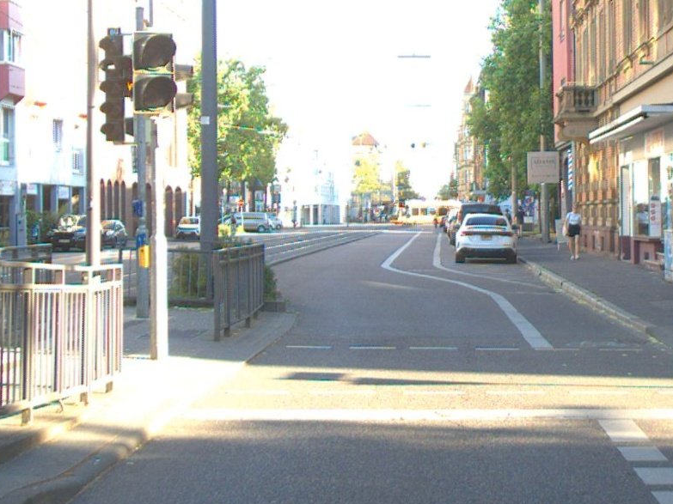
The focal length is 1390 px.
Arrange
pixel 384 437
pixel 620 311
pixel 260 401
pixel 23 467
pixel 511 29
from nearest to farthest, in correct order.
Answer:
pixel 23 467, pixel 384 437, pixel 260 401, pixel 620 311, pixel 511 29

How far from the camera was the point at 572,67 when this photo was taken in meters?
52.1

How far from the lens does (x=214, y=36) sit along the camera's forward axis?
21.9 metres

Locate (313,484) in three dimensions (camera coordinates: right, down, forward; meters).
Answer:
(-0.12, 1.20, 7.63)

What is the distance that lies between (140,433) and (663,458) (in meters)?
3.36

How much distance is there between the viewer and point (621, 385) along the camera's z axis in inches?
461

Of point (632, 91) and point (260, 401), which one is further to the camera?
point (632, 91)

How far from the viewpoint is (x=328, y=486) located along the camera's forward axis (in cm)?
751

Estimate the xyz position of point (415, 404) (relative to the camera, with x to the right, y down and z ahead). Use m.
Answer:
(0.61, 1.12, 10.65)

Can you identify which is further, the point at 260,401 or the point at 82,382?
the point at 260,401

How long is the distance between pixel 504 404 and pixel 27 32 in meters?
60.1

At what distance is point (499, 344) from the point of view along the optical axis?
1584 centimetres

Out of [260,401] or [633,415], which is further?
[260,401]

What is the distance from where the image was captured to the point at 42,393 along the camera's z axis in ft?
29.9

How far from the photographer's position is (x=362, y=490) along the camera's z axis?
7386 mm

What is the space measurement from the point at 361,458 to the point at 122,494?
1.52 meters

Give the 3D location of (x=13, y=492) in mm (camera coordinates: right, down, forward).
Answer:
(-1518, 1082, 6810)

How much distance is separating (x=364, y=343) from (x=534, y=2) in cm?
5167

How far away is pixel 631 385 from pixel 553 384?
0.66m

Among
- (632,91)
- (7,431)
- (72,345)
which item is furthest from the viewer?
(632,91)

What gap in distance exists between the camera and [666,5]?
1208 inches

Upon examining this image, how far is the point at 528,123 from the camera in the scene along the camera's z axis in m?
63.9

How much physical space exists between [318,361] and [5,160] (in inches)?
2119
